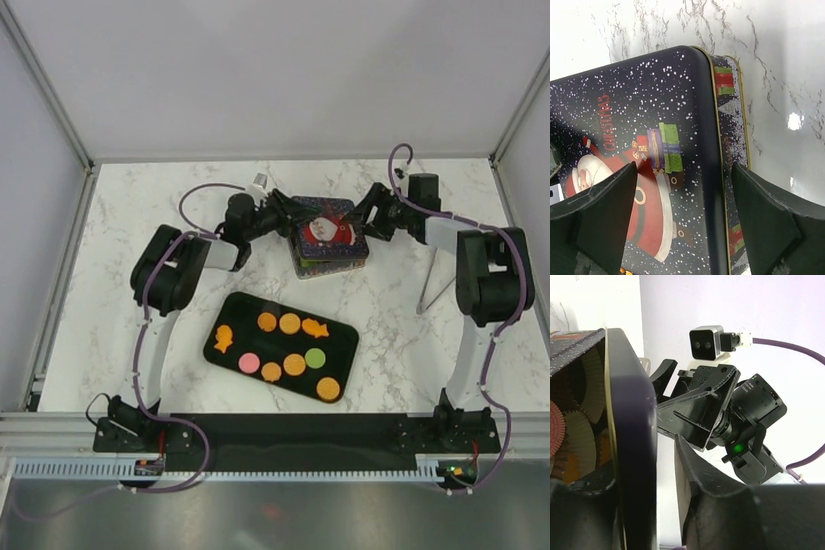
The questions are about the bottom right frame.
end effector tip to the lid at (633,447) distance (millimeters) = 86
